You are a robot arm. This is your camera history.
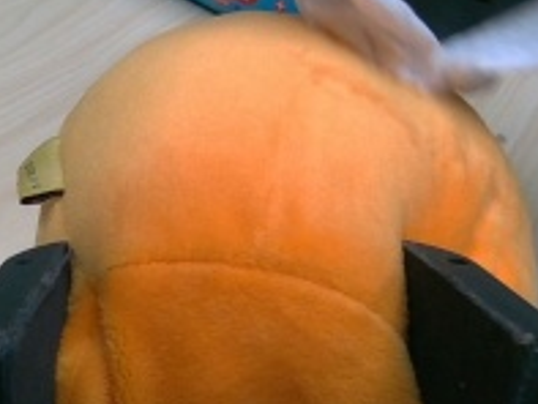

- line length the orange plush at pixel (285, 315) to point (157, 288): 18 millimeters
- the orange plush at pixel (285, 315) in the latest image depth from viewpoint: 83 millimeters
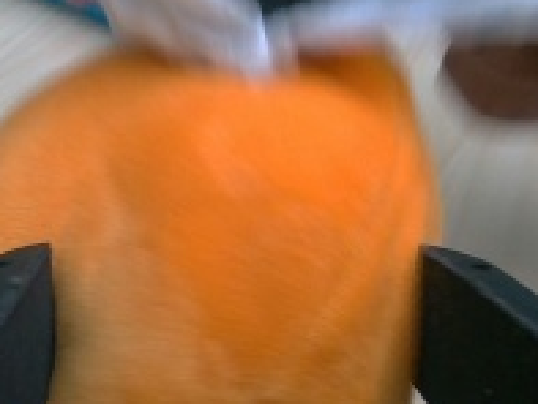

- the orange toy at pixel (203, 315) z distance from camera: 80 millimeters
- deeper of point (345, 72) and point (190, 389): Point (345, 72)
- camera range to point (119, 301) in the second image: 82 millimeters
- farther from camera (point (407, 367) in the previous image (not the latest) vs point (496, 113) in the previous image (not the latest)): Point (496, 113) in the previous image (not the latest)
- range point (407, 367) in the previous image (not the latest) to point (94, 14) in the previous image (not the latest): 305 millimeters
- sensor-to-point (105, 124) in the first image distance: 95 millimeters
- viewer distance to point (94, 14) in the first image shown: 337 millimeters
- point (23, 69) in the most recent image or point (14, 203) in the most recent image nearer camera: Point (14, 203) in the most recent image
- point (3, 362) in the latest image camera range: 63 millimeters
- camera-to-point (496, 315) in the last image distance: 81 millimeters
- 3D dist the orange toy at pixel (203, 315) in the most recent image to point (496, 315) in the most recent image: 38 millimeters
